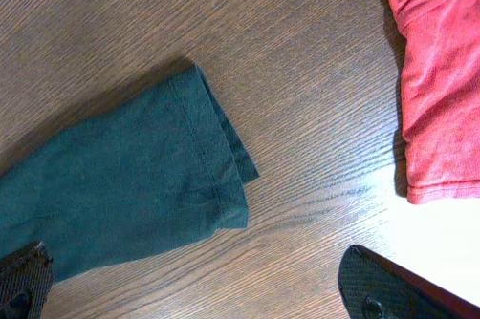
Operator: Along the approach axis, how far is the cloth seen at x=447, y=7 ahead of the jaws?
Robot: 15.7 centimetres
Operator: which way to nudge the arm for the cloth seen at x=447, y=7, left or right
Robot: right
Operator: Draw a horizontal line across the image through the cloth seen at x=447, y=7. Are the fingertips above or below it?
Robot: below
